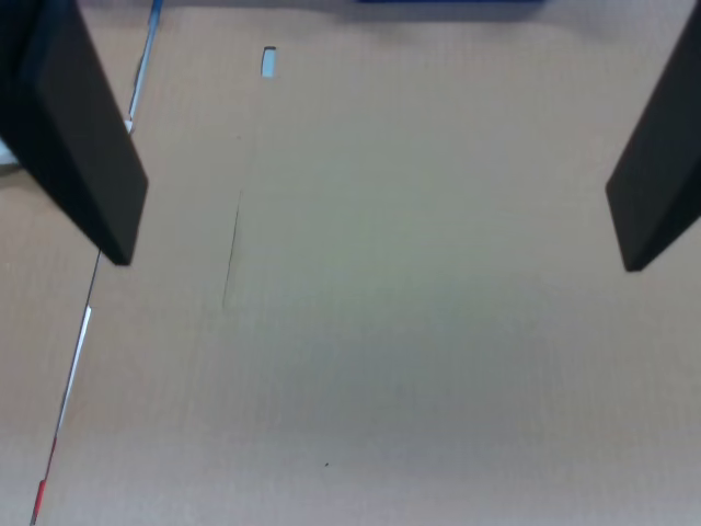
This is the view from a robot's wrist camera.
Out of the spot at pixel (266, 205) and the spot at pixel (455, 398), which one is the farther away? the spot at pixel (266, 205)
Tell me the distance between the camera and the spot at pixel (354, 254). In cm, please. 39.0cm
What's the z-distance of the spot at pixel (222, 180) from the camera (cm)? 41.4cm
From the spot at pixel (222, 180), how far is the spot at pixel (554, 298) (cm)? 20.7cm
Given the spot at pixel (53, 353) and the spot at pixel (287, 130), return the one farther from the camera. the spot at pixel (287, 130)
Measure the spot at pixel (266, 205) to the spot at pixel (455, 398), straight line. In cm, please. 15.8cm
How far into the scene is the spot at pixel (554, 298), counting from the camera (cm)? 37.9cm
